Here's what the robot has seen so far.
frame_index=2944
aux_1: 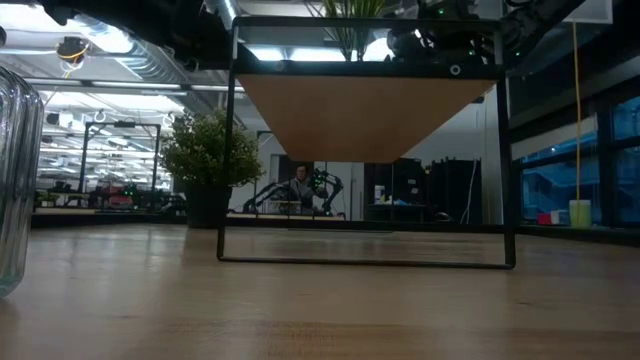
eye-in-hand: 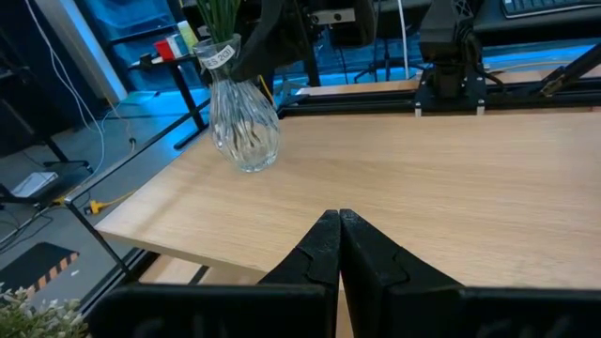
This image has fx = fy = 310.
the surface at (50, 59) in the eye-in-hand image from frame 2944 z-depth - 331 centimeters
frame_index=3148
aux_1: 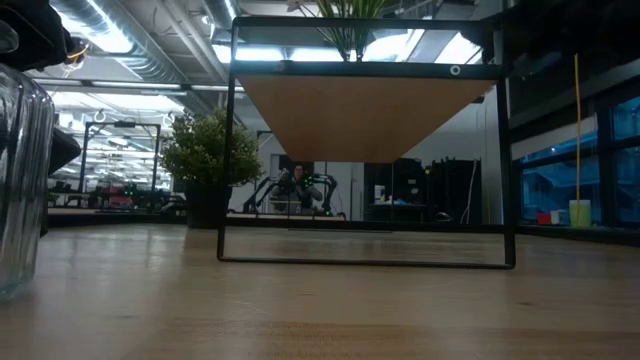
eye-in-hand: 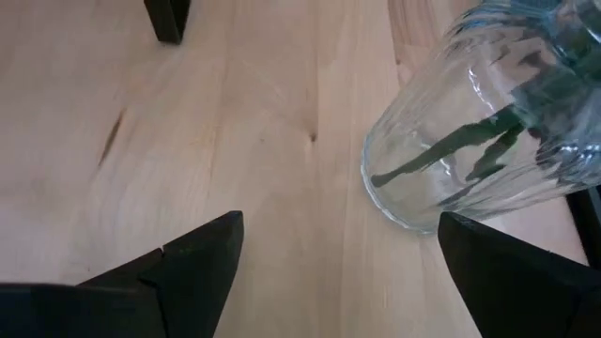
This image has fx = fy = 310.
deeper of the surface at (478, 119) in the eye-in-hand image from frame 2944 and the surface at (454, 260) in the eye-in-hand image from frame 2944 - the surface at (478, 119) in the eye-in-hand image from frame 2944
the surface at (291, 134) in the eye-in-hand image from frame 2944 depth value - 33 centimeters
